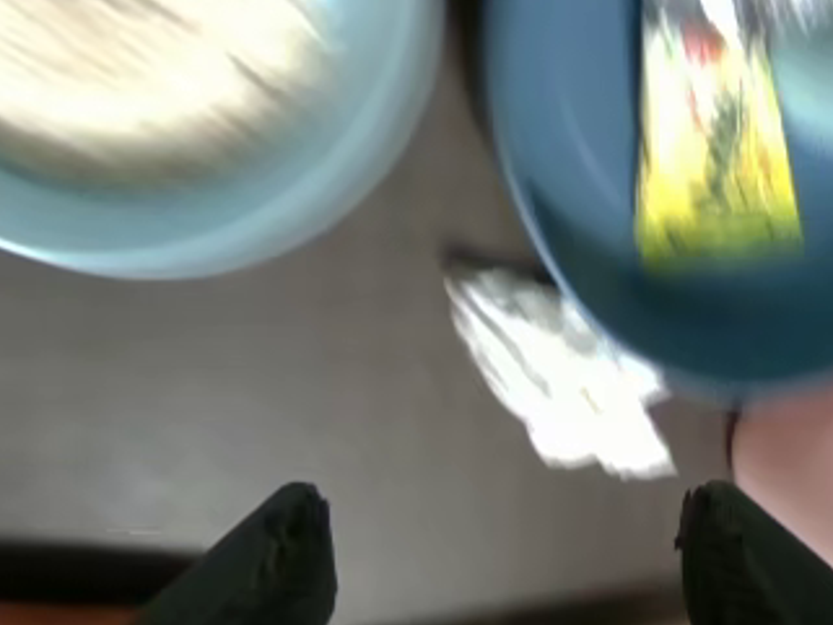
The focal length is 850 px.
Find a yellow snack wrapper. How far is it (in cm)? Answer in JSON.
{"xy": [714, 177], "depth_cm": 27.3}
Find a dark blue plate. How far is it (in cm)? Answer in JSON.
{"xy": [761, 325], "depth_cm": 27.4}
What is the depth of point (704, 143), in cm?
26.8
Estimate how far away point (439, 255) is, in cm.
25.1
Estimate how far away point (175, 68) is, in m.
0.200
